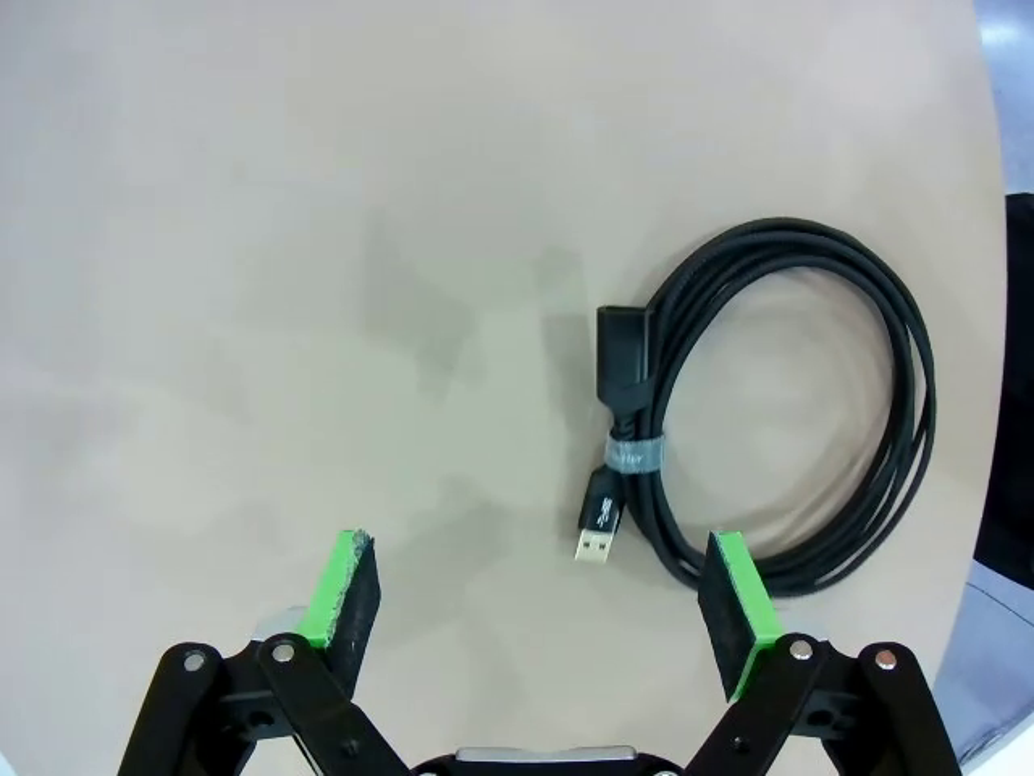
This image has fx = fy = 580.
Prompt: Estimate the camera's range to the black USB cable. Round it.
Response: About 18 cm.

